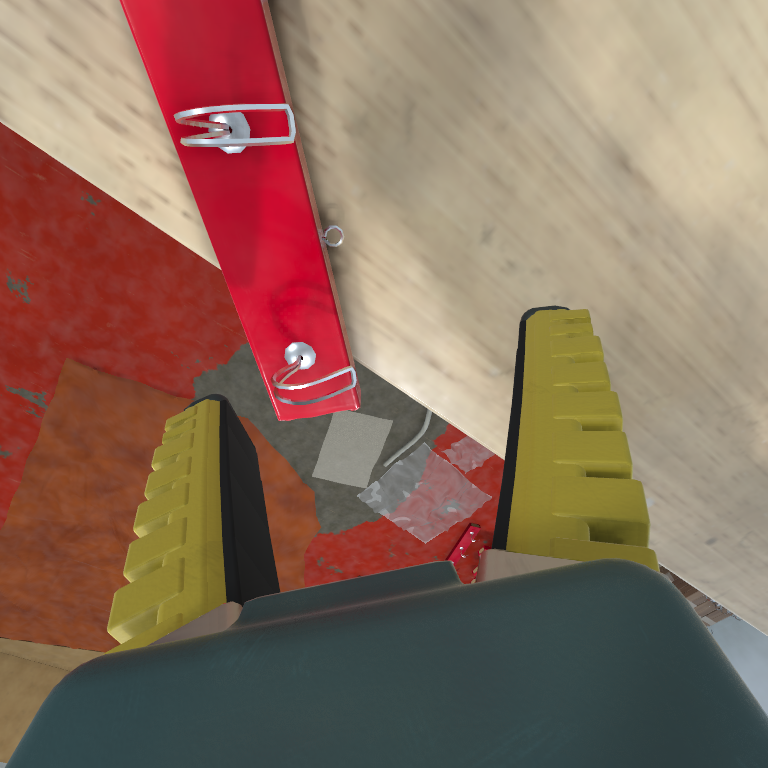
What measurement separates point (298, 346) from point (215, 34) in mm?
113

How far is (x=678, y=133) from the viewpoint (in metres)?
0.169

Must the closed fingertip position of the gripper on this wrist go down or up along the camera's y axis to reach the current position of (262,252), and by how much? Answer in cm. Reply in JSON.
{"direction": "up", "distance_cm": 5.7}

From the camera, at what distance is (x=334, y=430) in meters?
1.320

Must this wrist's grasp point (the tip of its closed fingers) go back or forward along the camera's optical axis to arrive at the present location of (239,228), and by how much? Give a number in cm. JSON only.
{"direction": "forward", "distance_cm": 2.5}

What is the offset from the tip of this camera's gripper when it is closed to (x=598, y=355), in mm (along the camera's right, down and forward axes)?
(53, -9, -43)

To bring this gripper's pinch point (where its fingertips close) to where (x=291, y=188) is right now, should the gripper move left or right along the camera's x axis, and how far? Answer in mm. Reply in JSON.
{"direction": "left", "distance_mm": 33}

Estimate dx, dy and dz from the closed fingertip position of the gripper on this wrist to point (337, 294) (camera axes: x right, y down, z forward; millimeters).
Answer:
(-20, -45, 56)

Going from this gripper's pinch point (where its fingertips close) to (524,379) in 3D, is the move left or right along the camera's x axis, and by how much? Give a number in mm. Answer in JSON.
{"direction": "right", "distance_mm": 36}

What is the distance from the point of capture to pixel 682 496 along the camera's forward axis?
279mm

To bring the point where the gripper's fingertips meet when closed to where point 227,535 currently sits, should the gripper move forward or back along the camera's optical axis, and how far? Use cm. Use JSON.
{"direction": "back", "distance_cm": 5.7}

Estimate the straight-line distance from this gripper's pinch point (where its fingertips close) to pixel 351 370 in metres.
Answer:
0.034

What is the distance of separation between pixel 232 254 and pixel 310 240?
1.30 inches

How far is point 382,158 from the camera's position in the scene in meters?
0.170

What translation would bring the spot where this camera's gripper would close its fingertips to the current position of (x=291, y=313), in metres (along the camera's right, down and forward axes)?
(-0.039, -0.034, 0.044)

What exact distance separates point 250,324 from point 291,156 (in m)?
0.072

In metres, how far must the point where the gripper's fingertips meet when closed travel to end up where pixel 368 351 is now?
0.077

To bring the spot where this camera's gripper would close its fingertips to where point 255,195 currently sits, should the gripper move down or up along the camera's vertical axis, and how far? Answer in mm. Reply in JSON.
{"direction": "up", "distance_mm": 75}

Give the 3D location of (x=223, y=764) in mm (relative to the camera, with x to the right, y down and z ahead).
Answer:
(-15, 36, 39)

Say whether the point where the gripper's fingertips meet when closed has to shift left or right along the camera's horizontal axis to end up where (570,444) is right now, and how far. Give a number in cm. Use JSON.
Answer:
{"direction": "right", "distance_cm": 3.6}
